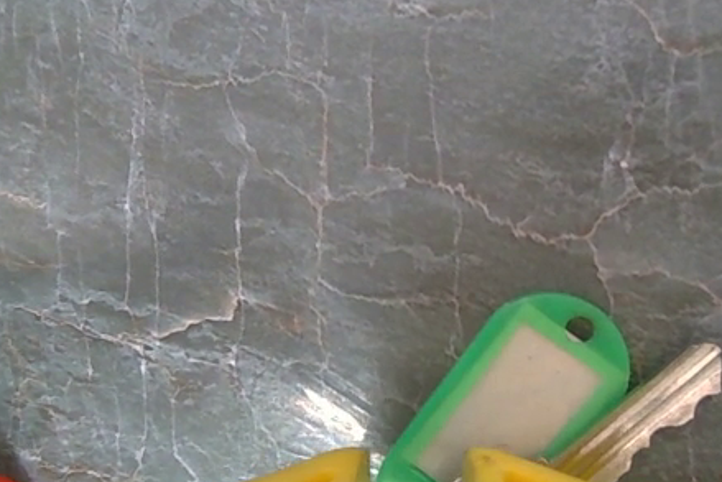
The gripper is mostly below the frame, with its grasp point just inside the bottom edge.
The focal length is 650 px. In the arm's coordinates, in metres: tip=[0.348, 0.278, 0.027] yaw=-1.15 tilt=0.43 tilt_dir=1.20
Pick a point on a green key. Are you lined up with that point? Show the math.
Green key: pixel (517, 395)
Spot straight below the gripper: (428, 460)
Offset right in the image ≈ 0.013 m
Offset up in the image ≈ 0.012 m
Image right, in the arm's axes = (cos(yaw), sin(yaw)) = (cos(-1.15), sin(-1.15)) = (0.408, -0.913)
Image up, in the arm's axes = (-sin(yaw), cos(yaw)) = (0.913, 0.408)
Move = offset right × image right + offset up × image up = 0.013 × (0.408, -0.913) + 0.012 × (0.913, 0.408) = (0.016, -0.007) m
Goal = tip + move = (0.348, 0.278) + (0.016, -0.007) = (0.364, 0.271) m
Distance to move = √(0.016² + (-0.007)²) = 0.017 m
Lined up (within 0.02 m)? 0.017 < 0.02, so yes
